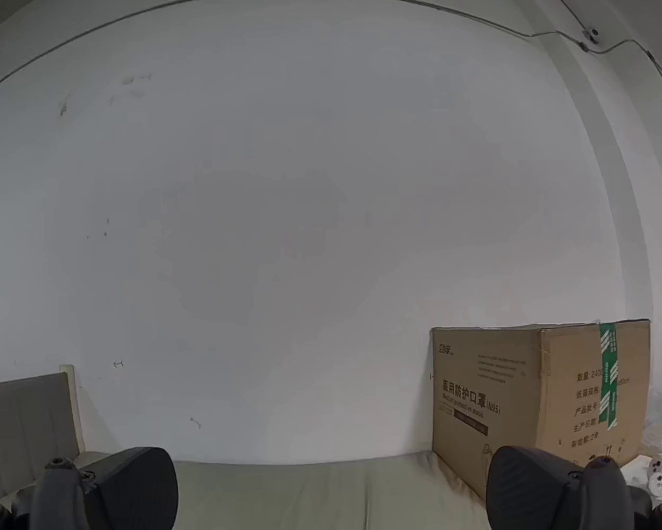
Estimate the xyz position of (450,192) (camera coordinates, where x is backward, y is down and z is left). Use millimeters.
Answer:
(-1227, -324, -509)

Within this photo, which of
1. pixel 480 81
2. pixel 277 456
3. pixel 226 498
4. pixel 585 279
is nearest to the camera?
pixel 226 498

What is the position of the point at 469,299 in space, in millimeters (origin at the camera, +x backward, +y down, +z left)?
(-1139, 127, -563)

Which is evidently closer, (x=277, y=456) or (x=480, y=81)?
(x=277, y=456)

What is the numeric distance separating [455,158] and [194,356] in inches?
54.15

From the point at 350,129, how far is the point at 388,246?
55.1 centimetres

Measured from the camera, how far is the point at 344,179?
1206mm

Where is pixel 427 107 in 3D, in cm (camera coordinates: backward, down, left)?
(-131.2, -77.7, -46.0)

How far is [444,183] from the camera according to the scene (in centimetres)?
123.5

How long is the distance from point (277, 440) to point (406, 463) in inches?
19.18

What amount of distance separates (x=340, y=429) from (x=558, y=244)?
1.321 meters

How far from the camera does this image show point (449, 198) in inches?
48.07

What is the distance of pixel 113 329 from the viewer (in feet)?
3.267

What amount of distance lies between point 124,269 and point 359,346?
3.280ft

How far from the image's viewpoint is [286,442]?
97.0 centimetres

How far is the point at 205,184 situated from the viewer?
1154 mm

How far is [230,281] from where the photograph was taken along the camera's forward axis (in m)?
1.084

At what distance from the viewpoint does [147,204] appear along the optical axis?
1116 mm

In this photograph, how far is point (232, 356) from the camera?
102.5 cm

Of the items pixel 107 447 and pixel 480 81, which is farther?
pixel 480 81

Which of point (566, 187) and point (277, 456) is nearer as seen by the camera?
point (277, 456)

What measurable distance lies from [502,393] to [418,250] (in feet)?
2.166

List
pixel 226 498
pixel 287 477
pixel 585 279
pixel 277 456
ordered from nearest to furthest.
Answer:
1. pixel 226 498
2. pixel 287 477
3. pixel 277 456
4. pixel 585 279
